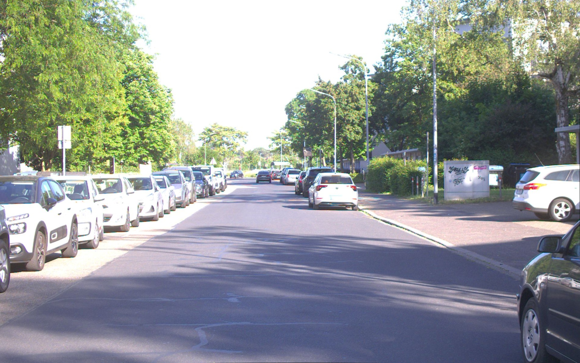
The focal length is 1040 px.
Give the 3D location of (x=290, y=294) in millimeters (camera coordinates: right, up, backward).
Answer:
(30, -1398, -12550)

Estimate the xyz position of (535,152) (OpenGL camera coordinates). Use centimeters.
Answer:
(1422, 143, -5957)

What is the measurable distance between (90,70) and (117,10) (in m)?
2.58

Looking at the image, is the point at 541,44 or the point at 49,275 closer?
the point at 49,275

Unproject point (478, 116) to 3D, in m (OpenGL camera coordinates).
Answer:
(11.93, 3.80, -64.67)

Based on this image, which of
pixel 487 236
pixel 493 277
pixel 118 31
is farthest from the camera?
pixel 118 31

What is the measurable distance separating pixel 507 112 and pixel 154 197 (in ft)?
106

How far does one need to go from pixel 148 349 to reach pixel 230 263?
799cm

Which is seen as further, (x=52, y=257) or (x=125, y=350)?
(x=52, y=257)

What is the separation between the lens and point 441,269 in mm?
15642

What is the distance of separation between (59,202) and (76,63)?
23.0 metres

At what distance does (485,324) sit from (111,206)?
1378 cm

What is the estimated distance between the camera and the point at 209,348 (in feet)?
28.9

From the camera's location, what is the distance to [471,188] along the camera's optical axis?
40583mm

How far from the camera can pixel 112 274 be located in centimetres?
1514

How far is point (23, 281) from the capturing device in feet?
47.6

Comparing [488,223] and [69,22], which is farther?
[69,22]

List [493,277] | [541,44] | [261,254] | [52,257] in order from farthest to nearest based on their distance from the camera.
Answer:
[541,44], [261,254], [52,257], [493,277]

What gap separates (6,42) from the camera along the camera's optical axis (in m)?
42.8

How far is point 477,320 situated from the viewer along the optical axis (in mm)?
10434

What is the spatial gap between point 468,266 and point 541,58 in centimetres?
2097

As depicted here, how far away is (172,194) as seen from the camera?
124ft

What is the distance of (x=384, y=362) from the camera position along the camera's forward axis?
8174mm
